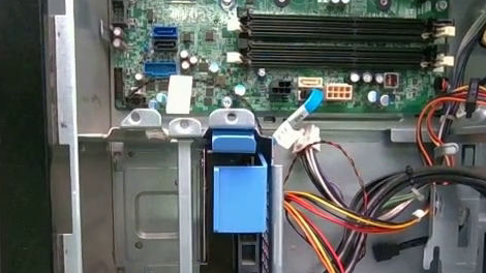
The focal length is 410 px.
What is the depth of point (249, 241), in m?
0.17
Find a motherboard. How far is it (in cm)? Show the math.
Position in the image: (267, 14)
Opposite edges: (110, 21), (447, 21)
Size in pixels = 447 - 110 = 337 px
True size ≈ 23.5 cm
Depth = focal length * true size / size in pixels = 410 * 23.5 / 337 = 28.6 cm
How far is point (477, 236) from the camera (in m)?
0.27
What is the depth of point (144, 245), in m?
0.31
